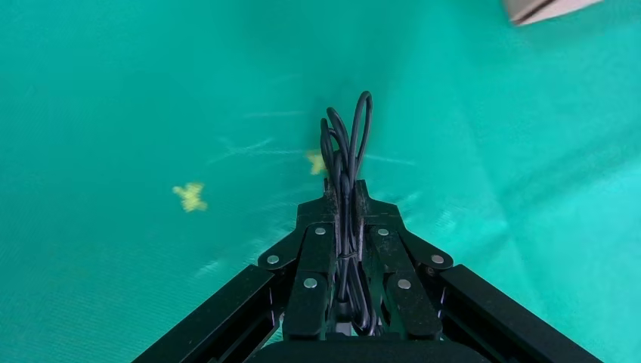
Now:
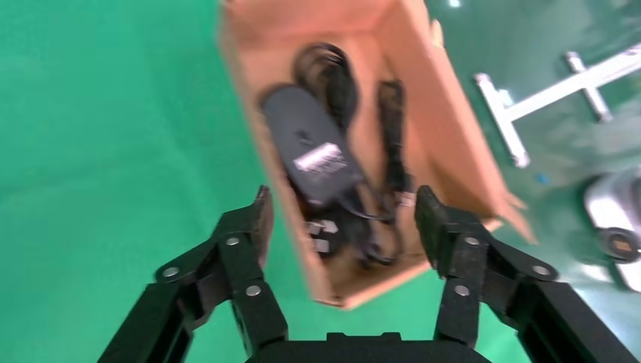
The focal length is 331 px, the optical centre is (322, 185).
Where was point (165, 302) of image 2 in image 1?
on the gripper
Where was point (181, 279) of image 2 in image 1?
on the gripper
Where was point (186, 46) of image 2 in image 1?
out of view
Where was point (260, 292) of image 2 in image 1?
on the gripper
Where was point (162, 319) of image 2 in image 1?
on the gripper
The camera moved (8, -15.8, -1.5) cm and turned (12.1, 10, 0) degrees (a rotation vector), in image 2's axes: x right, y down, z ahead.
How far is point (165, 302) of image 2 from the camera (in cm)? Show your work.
Match in image 1: it moves with the camera, so can't triangulate
Depth by eye ≈ 8.6 cm
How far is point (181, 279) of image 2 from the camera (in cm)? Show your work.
Match in image 1: it moves with the camera, so can't triangulate
Depth by eye ≈ 9.5 cm
